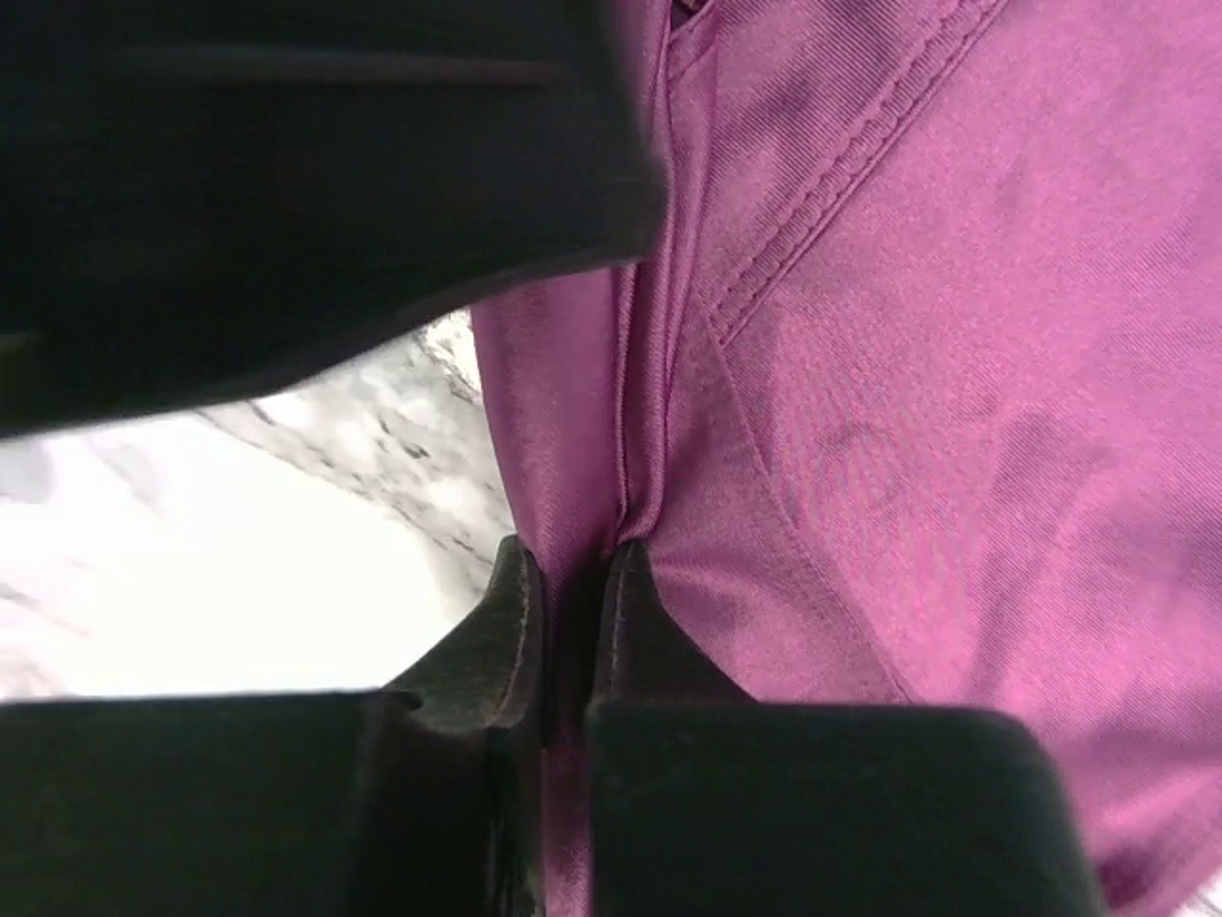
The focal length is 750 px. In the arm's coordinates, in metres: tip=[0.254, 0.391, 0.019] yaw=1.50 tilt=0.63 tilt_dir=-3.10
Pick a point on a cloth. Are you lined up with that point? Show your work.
Cloth: at (892, 402)
Where the gripper would land if lowered vertically: (587, 556)
Error right in the image ≈ 0.058 m
Error up in the image ≈ 0.032 m
Image right, in the arm's axes = (cos(yaw), sin(yaw)) = (cos(1.50), sin(1.50)) = (0.071, 0.997)
Image up, in the arm's axes = (-sin(yaw), cos(yaw)) = (-0.997, 0.071)
Move = error right × image right + error up × image up = 0.058 × (0.071, 0.997) + 0.032 × (-0.997, 0.071) = (-0.028, 0.060) m
New position = tip + move = (0.254, 0.391) + (-0.028, 0.060) = (0.226, 0.451) m
Distance to move = √((-0.028)² + 0.060²) = 0.066 m
Lined up (within 0.02 m)? 0.066 ≥ 0.02, so no
